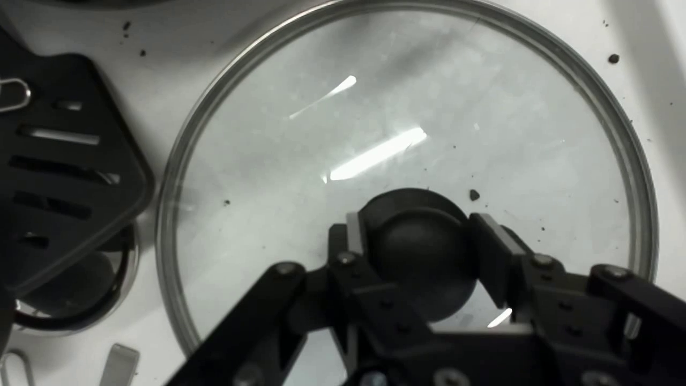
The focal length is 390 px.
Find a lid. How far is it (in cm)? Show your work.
Position in the image: (389, 95)
Endpoints: (162, 193), (626, 117)
Span in the image = √((626 − 162)² + (193 − 117)²) = 470 px
Physical span ≈ 24.3 cm
Depth = focal length × physical span / span in the image = 390 × 24.3 / 470 = 20.2 cm
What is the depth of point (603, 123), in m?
0.205
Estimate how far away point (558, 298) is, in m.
0.100
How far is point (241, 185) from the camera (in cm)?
21.2
